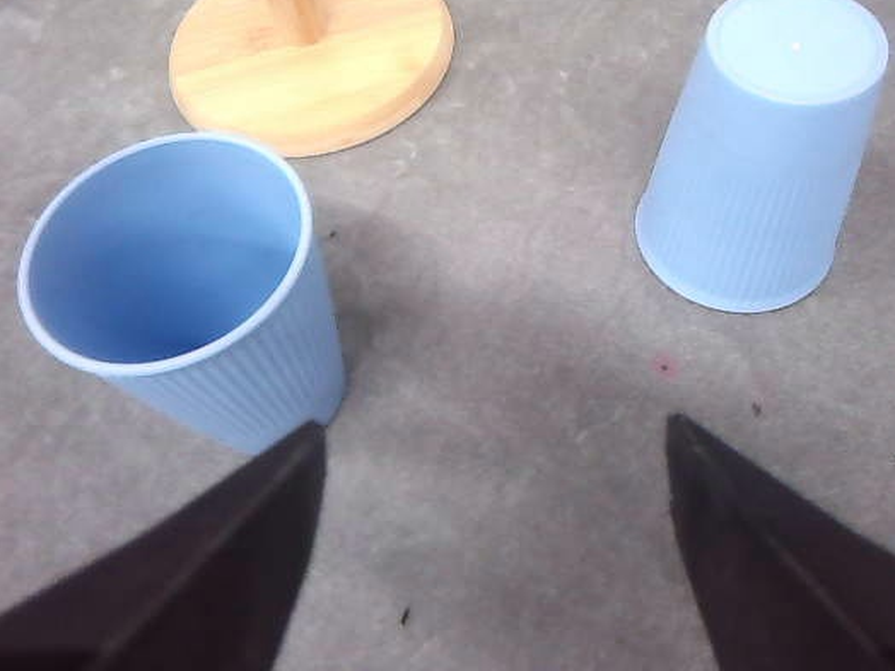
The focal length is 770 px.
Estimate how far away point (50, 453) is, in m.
0.305
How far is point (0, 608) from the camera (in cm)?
27.4
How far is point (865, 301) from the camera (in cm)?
31.7
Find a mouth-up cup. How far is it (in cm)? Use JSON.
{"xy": [190, 287], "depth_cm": 28.7}
